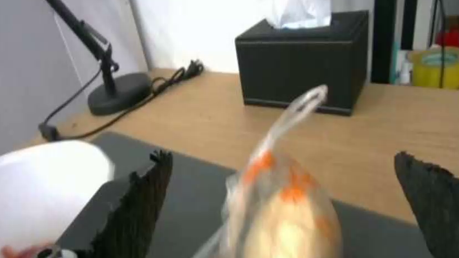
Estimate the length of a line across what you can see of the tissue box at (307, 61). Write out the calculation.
True size ≈ 22.6 cm
Edge pixels: (237, 59), (367, 63)
Size in pixels = √((367 − 237)² + (63 − 59)²) = 130 px
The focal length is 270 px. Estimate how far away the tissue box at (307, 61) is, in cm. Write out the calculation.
Distance = focal length × true size / size in pixels = 270 × 22.6 / 130 = 46.9 cm
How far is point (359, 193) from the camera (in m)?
0.312
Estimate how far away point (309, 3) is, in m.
0.449
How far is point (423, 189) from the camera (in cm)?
10.4
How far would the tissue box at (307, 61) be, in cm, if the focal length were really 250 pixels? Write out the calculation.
Distance = focal length × true size / size in pixels = 250 × 22.6 / 130 = 43.5 cm
